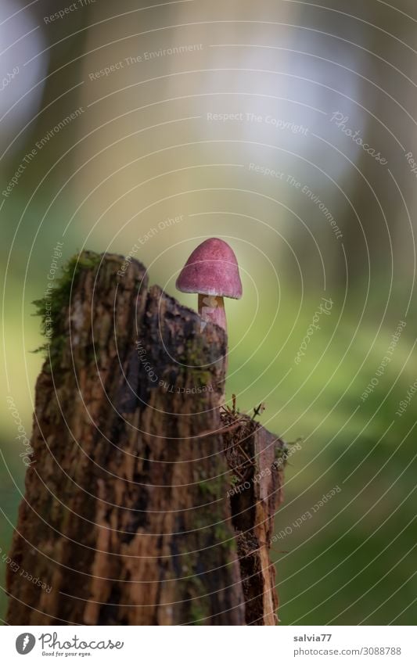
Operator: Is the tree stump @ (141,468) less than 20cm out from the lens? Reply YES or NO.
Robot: NO
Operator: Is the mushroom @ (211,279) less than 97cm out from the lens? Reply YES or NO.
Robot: YES
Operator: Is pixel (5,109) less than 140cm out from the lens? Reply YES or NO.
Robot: YES
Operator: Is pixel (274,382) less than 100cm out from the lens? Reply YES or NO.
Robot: YES
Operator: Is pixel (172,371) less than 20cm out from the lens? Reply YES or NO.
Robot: NO
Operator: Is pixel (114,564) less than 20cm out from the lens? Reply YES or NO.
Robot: NO
